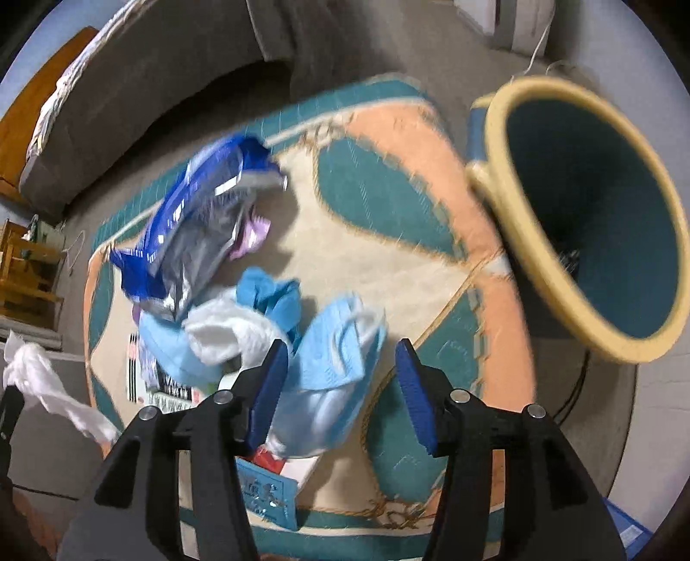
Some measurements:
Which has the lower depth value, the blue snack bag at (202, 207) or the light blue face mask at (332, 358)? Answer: the light blue face mask
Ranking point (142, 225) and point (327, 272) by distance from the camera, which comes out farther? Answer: point (142, 225)
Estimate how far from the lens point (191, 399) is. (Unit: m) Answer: approximately 0.166m
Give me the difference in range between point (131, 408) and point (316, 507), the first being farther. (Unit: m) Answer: approximately 0.065m
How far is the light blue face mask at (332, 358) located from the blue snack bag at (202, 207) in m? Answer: approximately 0.129m
